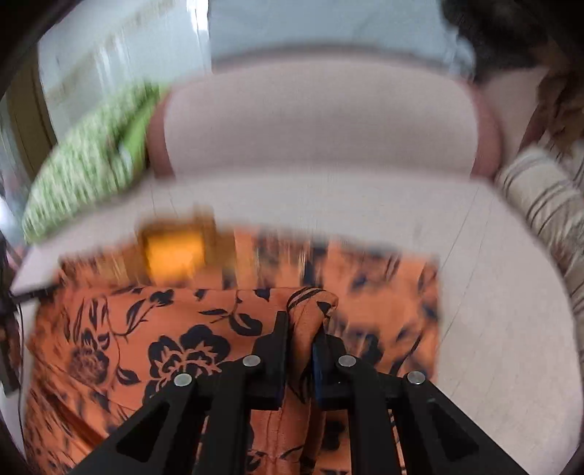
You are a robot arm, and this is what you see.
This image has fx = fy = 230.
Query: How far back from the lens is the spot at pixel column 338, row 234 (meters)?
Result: 0.243 m
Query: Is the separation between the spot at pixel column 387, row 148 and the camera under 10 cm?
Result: no
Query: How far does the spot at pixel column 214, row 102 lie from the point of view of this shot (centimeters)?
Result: 33.3 cm
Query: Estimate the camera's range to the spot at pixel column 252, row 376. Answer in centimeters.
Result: 7.1 cm
